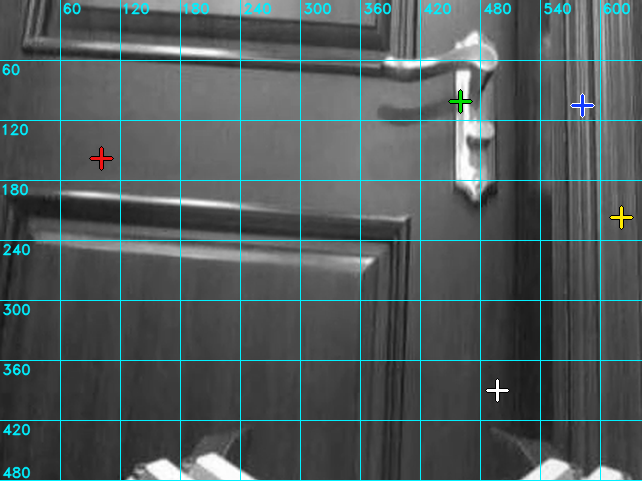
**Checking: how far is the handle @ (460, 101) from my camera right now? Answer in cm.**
55.7 cm.

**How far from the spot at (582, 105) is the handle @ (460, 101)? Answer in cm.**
14.5 cm.

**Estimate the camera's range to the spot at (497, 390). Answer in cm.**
50.3 cm.

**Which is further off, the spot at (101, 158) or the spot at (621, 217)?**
The spot at (101, 158).

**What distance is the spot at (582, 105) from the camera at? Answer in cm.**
43.7 cm.

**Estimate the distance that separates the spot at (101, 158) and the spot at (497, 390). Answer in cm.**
47.1 cm.

